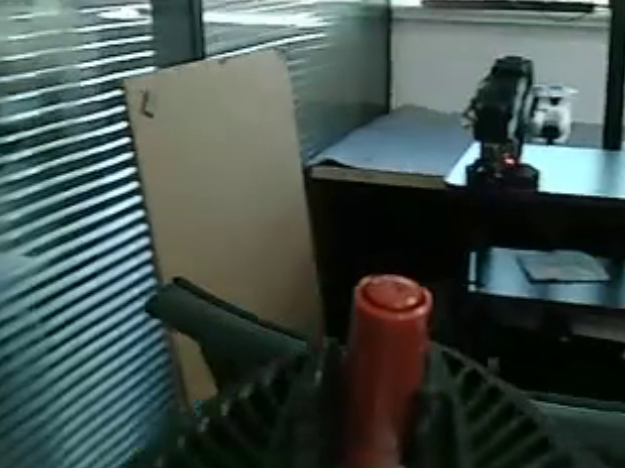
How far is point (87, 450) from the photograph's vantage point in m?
1.248

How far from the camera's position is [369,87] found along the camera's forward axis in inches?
80.32

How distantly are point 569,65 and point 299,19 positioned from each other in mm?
661

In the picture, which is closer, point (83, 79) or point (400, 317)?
point (400, 317)

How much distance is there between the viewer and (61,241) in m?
1.170

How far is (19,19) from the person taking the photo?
3.549 ft

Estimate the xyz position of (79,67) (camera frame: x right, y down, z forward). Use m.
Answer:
(-0.288, -0.208, 1.174)

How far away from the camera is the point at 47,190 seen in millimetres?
1140

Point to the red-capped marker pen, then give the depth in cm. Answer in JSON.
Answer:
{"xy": [386, 341], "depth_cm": 12.2}

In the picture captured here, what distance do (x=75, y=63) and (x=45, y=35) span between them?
5.7 centimetres

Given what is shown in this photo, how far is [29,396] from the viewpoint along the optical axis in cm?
114.4

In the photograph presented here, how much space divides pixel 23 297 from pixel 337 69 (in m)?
0.947

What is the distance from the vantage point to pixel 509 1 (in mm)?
2045

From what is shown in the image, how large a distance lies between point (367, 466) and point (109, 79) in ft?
3.780

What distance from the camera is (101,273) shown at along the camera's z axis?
1244mm

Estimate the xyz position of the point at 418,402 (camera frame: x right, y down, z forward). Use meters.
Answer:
(0.015, 0.023, 0.124)
